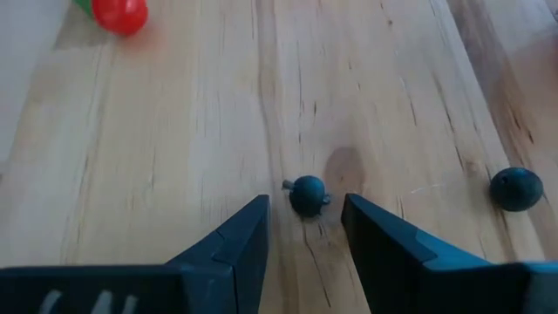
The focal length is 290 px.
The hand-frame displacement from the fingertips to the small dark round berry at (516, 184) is 0.071m right, 0.012m up and 0.005m back.
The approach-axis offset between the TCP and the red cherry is 0.057m.
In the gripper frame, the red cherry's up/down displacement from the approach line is 0.073m up.
